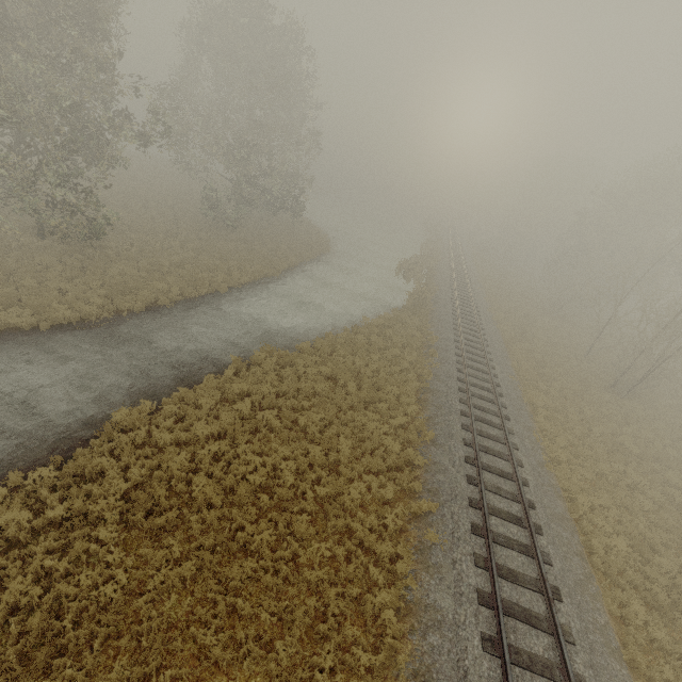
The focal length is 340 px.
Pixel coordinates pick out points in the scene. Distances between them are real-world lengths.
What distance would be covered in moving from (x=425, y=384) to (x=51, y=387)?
15520 millimetres

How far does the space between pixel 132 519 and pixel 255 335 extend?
1075 centimetres

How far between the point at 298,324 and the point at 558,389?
55.2ft

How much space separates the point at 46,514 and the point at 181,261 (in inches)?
696

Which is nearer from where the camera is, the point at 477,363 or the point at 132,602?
the point at 132,602

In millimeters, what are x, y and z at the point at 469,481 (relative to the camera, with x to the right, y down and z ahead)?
(4625, 5047, 12281)

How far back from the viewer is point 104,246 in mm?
20844

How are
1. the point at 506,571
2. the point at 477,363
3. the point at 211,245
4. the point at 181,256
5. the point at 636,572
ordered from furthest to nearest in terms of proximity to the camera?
the point at 211,245 > the point at 181,256 > the point at 477,363 > the point at 636,572 > the point at 506,571

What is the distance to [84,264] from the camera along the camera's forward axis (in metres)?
19.4

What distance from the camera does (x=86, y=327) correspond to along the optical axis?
1513 cm

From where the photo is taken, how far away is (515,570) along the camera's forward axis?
980 centimetres

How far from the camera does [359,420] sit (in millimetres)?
14352

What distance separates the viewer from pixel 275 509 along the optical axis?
33.6 ft

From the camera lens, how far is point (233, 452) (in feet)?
37.0

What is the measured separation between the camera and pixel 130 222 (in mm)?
25953

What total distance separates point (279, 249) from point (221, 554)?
25008 millimetres

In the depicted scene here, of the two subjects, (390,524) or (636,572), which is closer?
(390,524)

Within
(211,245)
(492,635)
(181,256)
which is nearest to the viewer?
(492,635)

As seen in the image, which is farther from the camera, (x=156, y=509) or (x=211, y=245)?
(x=211, y=245)

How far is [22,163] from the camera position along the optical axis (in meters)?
15.7

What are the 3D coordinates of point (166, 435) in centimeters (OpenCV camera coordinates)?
(-560, 303, 1097)
